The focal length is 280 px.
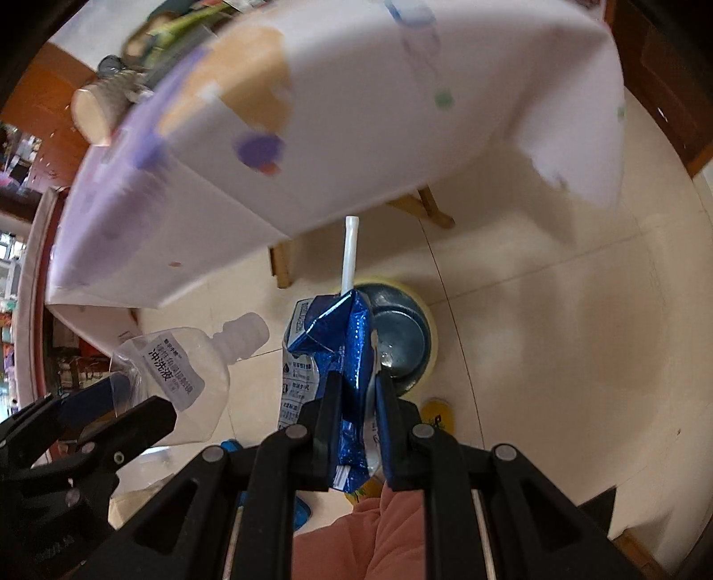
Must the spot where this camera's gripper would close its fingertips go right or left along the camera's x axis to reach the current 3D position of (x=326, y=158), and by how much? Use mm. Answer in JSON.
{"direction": "left", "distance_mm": 21}

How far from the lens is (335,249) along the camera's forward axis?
78.4cm

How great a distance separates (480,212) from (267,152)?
697 mm

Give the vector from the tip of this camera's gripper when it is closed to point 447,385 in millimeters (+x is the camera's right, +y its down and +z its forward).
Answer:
(228, 162, 522)

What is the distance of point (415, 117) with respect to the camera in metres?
0.13

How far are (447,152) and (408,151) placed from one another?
3.2cm

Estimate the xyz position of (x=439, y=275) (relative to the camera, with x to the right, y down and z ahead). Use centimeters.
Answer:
(21.7, -8.3, 69.5)

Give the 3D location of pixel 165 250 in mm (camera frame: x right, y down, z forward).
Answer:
(-173, -51, 197)

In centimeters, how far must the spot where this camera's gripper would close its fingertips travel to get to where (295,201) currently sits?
14.3

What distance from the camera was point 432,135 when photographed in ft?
0.50

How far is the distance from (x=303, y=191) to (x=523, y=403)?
0.70 meters

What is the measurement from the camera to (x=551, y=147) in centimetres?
16.0

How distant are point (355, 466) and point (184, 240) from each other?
214mm

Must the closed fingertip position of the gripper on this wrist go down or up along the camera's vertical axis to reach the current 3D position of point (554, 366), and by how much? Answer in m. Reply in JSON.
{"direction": "down", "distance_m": 0.121}

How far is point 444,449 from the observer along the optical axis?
0.06 m

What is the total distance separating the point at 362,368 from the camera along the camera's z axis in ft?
0.35

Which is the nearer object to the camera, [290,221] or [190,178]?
[190,178]

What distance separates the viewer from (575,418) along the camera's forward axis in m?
0.53

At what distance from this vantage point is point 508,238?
65.0 cm

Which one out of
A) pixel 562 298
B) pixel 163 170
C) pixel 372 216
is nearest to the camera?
pixel 163 170

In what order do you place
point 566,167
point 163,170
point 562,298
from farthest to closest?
point 562,298
point 566,167
point 163,170

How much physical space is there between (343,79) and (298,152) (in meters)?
0.06

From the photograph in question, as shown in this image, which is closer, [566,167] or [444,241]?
[566,167]

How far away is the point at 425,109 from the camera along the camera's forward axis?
0.13 meters

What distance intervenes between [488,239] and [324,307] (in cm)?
68.5

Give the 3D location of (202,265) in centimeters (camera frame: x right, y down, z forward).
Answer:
(-16.0, -4.3, 24.5)

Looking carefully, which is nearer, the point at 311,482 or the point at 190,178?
the point at 311,482
